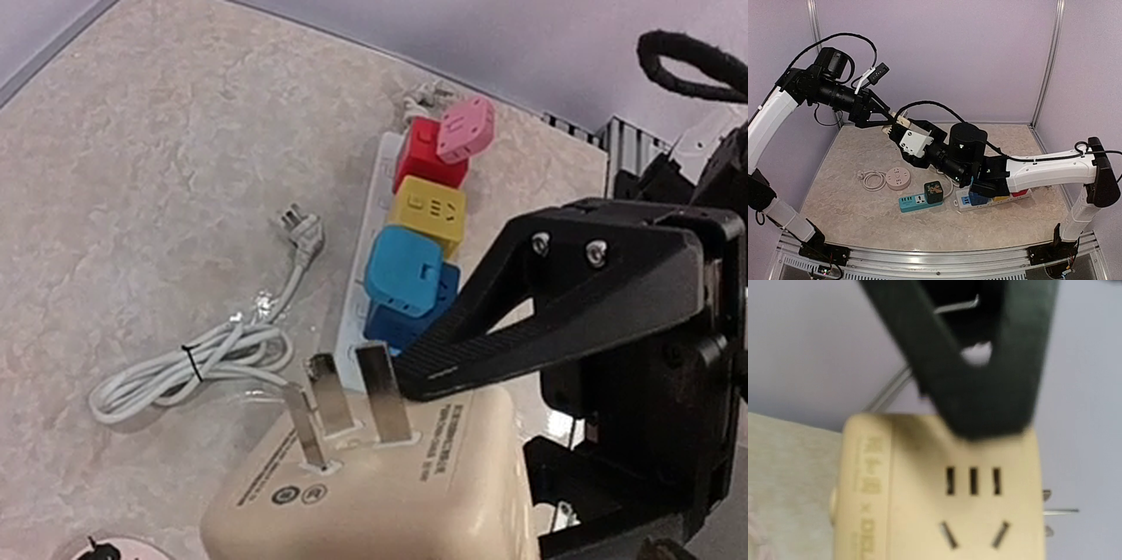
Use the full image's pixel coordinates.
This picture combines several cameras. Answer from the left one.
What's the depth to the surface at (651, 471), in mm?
173 mm
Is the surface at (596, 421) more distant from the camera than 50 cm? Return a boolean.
false
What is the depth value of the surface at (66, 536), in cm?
39.8 cm
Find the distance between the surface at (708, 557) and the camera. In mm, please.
493 mm
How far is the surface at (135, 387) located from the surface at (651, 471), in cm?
40.5 cm
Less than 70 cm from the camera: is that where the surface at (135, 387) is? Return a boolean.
true
